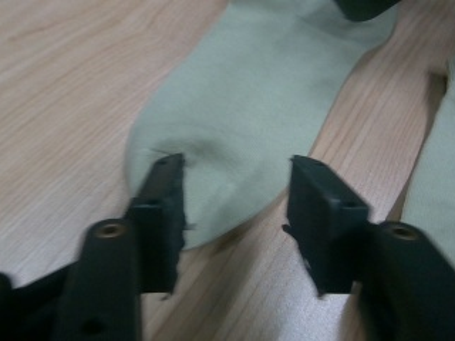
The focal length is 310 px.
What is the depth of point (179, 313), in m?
0.111
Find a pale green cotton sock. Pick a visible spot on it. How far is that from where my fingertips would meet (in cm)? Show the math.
Where the fingertips would meet: pixel (235, 191), depth ≈ 11.4 cm
Pale green cotton sock: pixel (235, 112), depth ≈ 15.0 cm
Ahead = object depth − fingertip depth = 15.0 − 11.4 = 3.6 cm
Right of the fingertips ≈ 0.3 cm
Down from the fingertips ≈ -3.6 cm
Total distance = √(ahead² + right² + down²) = √(3.6² + 0.3² + (-3.6)²) = 5.1 cm
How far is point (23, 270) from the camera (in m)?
0.113
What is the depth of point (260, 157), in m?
0.141
